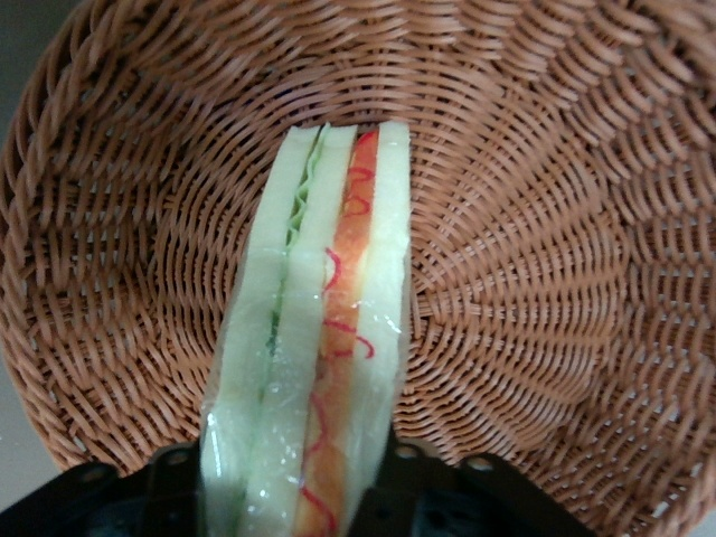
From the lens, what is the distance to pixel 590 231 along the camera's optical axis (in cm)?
18.4

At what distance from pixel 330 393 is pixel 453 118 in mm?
122

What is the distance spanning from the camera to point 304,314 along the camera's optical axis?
0.121m

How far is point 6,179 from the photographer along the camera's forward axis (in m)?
0.150

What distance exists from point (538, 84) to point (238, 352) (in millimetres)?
150

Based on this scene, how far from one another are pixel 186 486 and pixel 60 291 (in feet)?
0.387

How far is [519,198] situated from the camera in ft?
0.596

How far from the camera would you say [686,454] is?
170 mm

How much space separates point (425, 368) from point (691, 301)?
110mm

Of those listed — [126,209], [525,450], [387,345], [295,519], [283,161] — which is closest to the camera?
[295,519]

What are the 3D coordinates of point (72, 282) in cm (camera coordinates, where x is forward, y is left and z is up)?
(17.6, 11.8, -0.3)

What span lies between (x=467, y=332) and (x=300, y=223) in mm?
99

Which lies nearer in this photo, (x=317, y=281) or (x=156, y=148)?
(x=317, y=281)

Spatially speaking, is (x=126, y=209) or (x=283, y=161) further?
(x=126, y=209)

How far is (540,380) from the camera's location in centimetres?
20.2

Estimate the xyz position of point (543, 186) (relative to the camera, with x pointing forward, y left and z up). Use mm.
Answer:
(180, -76, 37)

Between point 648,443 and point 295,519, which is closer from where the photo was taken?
point 295,519

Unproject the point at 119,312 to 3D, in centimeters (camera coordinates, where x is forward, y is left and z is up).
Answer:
(19.3, 10.8, -1.7)

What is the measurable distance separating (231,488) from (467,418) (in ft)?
0.443

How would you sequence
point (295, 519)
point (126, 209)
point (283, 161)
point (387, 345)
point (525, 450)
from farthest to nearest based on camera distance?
point (525, 450) > point (126, 209) > point (283, 161) > point (387, 345) > point (295, 519)

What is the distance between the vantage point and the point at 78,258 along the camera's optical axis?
17.5 cm

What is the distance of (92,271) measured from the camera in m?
0.181

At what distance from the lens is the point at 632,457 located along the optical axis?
184 millimetres
